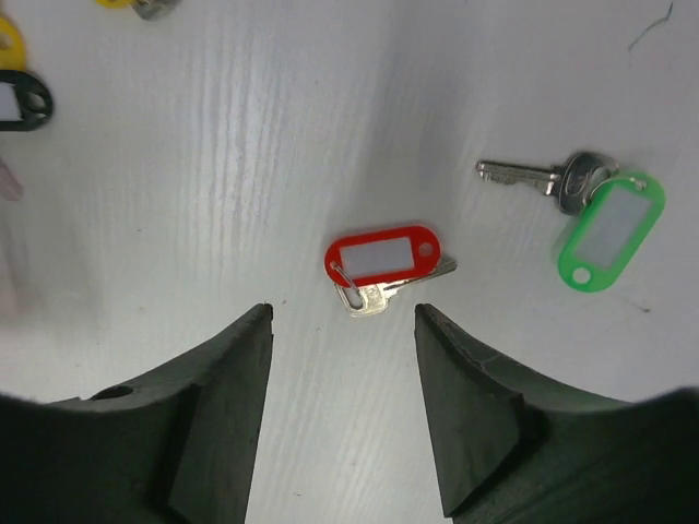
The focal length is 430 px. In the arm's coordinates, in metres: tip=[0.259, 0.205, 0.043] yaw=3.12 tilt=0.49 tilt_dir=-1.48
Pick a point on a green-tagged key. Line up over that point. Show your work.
Green-tagged key: at (627, 204)
Where the gripper would land: (349, 267)
Error right in the picture ≈ 0.103 m
Error up in the picture ≈ 0.033 m
Picture right, in the arm's axes = (cos(yaw), sin(yaw)) = (cos(3.12), sin(3.12)) = (-1.000, 0.022)
Picture up, in the arm's axes = (-sin(yaw), cos(yaw)) = (-0.022, -1.000)
Move = error right · picture right + error up · picture up = 0.103 · (-1.000, 0.022) + 0.033 · (-0.022, -1.000) = (-0.104, -0.031) m
Goal = tip + move = (0.259, 0.205) + (-0.104, -0.031) = (0.155, 0.174) m
Length of the move = √((-0.104)² + (-0.031)²) = 0.109 m
Already lined up (within 0.02 m)? 0.109 ≥ 0.02, so no
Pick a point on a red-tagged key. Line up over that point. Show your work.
Red-tagged key: at (389, 255)
Where the gripper would land: (349, 267)
Error right in the picture ≈ 0.016 m
Error up in the picture ≈ 0.006 m
Picture right, in the arm's axes = (cos(yaw), sin(yaw)) = (cos(3.12), sin(3.12)) = (-1.000, 0.022)
Picture up, in the arm's axes = (-sin(yaw), cos(yaw)) = (-0.022, -1.000)
Move = error right · picture right + error up · picture up = 0.016 · (-1.000, 0.022) + 0.006 · (-0.022, -1.000) = (-0.016, -0.006) m
Goal = tip + move = (0.259, 0.205) + (-0.016, -0.006) = (0.243, 0.199) m
Length of the move = √((-0.016)² + (-0.006)²) = 0.017 m
Already lined up (within 0.02 m)? 0.017 < 0.02, so yes
